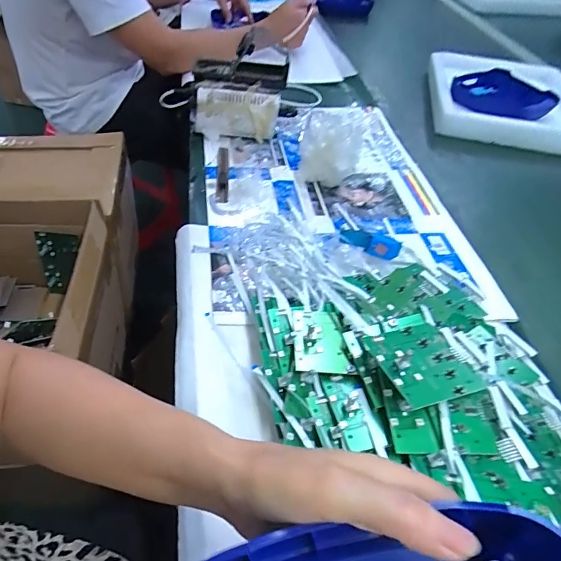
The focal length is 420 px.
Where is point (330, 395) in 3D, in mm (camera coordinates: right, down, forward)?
(43, 107, 400)

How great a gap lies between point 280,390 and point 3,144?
3.044 ft

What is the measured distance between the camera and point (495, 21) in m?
1.730

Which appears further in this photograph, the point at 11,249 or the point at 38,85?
the point at 38,85

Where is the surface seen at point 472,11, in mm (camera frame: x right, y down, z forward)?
(694, -997, 1712)

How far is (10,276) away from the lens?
2.475ft

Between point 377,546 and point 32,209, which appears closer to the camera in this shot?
point 377,546

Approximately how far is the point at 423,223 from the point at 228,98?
1.247 feet

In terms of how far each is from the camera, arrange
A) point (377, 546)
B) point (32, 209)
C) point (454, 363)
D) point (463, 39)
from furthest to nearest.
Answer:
point (463, 39) → point (32, 209) → point (454, 363) → point (377, 546)

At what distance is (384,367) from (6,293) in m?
0.741

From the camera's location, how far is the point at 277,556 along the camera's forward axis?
20.9cm

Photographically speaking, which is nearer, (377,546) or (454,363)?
(377,546)

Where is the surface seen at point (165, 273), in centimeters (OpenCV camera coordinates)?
(-43.7, -2.5, 153.9)

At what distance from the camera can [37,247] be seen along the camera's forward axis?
0.729 meters

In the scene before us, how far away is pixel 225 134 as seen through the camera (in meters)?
0.775

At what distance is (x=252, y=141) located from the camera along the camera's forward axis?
778mm

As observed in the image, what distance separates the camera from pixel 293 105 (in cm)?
88.1

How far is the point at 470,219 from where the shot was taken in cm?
72.7

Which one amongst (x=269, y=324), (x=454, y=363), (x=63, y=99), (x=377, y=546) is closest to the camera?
(x=377, y=546)

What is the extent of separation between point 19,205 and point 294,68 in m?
0.774

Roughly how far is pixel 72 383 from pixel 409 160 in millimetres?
712

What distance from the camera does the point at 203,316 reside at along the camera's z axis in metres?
0.490

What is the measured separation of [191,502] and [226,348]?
0.774 ft
